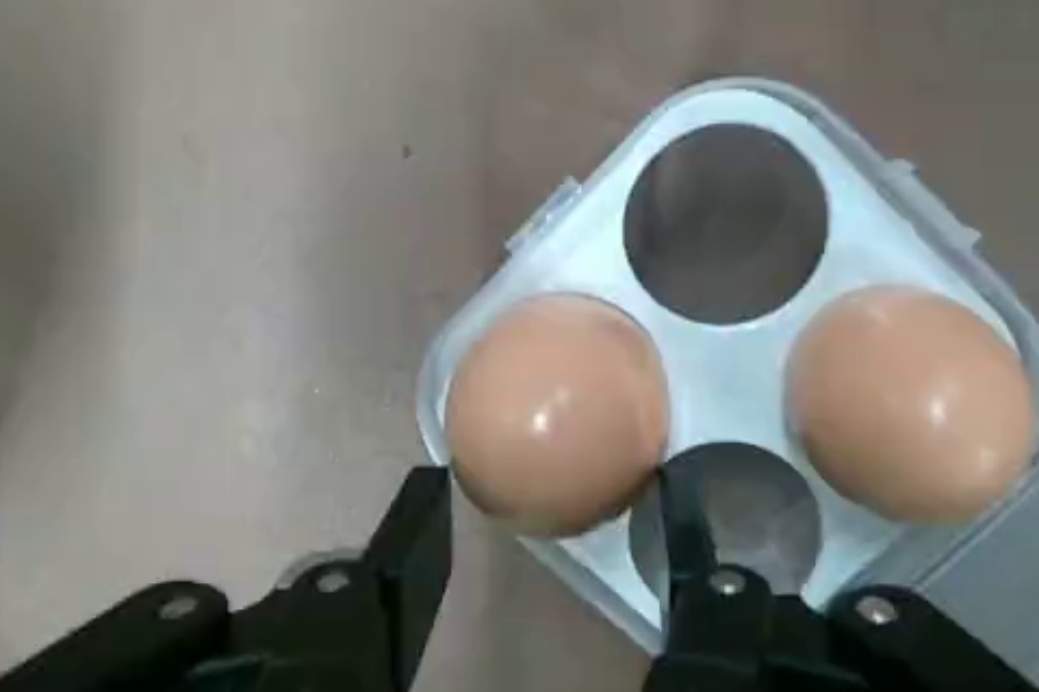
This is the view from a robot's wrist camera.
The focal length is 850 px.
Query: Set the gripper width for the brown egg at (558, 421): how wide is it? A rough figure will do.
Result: 4 centimetres.
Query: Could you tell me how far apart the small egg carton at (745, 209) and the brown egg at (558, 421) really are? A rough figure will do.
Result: 8 centimetres.
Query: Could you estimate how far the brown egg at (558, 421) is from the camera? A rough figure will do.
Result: 14 centimetres.
